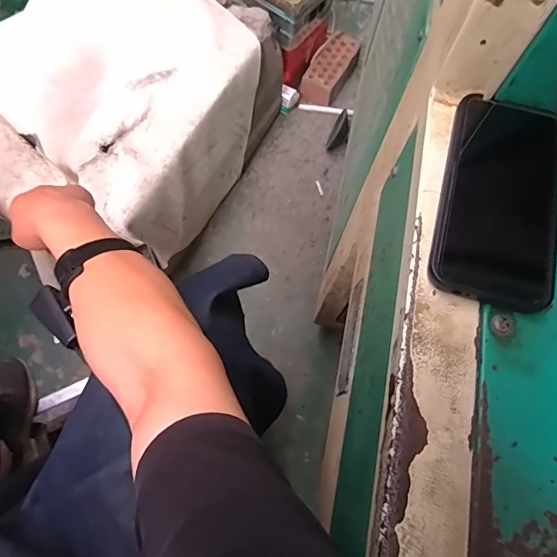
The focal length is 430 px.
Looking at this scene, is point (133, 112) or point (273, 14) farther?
point (273, 14)

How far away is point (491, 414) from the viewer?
271mm

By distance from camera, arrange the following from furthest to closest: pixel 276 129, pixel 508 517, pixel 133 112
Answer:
pixel 276 129
pixel 133 112
pixel 508 517

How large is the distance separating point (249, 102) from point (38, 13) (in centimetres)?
74.4

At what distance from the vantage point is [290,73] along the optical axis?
1414 mm

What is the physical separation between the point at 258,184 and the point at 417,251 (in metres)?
1.100

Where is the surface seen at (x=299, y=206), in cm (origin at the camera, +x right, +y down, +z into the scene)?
(6.4, -21.9, 132.3)

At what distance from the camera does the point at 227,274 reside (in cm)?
45.8

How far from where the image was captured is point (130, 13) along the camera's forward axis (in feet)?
3.857

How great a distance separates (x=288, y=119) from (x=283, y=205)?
32.4 centimetres

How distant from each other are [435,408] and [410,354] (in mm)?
36

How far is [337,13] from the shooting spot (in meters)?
1.603

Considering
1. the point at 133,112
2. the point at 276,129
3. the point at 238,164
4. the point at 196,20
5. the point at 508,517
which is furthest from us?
the point at 276,129

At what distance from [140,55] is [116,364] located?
3.214 ft

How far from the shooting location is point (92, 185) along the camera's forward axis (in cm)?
90.9

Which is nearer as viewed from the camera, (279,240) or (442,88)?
(442,88)

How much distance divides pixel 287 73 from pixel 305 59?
75 mm

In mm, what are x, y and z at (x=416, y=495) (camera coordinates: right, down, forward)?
(81, 128, 256)

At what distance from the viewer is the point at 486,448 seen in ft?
0.865

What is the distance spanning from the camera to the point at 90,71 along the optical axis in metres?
1.115

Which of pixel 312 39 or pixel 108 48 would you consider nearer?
pixel 108 48

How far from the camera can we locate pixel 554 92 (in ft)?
1.060

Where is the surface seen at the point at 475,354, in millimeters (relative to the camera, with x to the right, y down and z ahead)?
(129, 50, 285)
